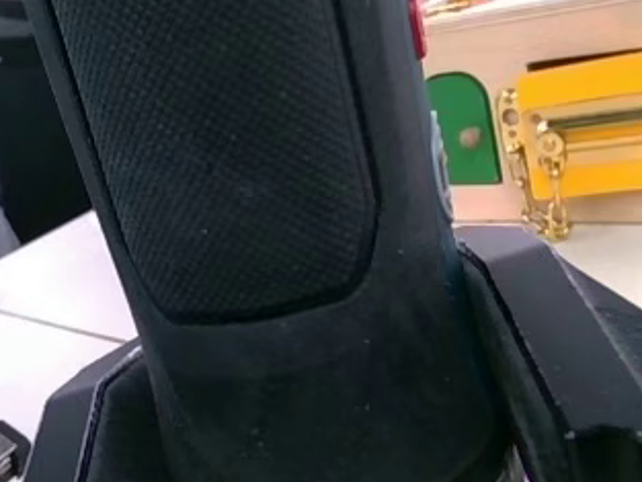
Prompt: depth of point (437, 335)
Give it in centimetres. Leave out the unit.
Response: 7.2

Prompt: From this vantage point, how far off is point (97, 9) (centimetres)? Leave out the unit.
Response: 6.2

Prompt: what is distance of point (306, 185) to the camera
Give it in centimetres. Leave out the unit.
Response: 6.5

